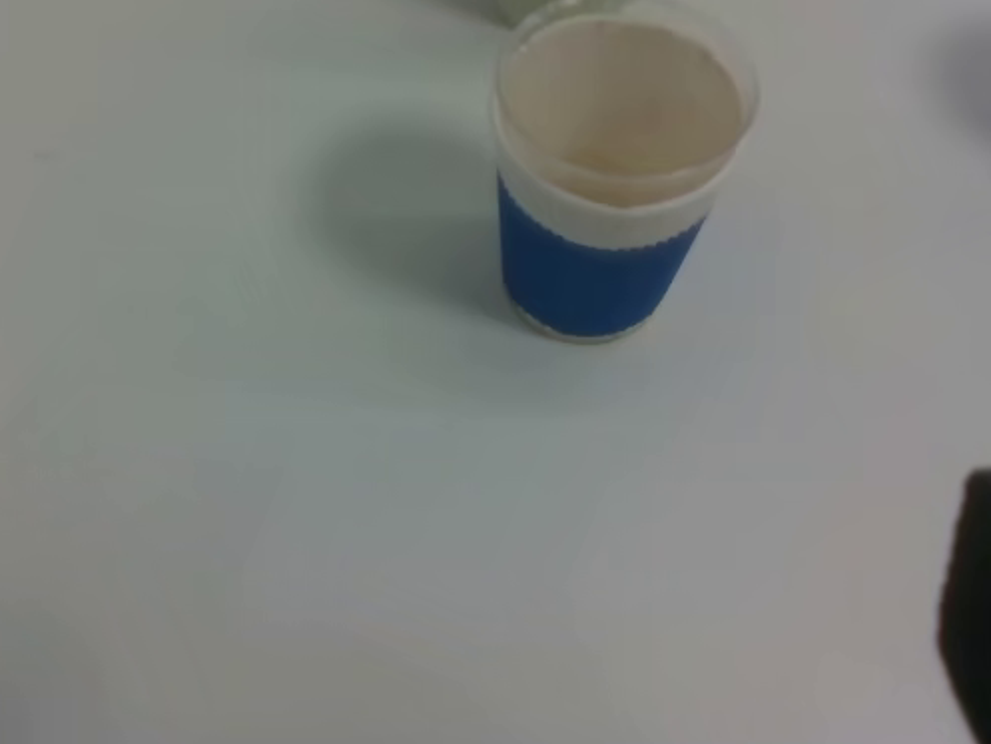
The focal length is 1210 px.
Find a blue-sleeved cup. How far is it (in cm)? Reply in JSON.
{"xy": [625, 92], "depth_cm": 37.8}
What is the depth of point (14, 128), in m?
0.473
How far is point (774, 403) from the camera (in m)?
0.398
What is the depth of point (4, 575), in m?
0.096
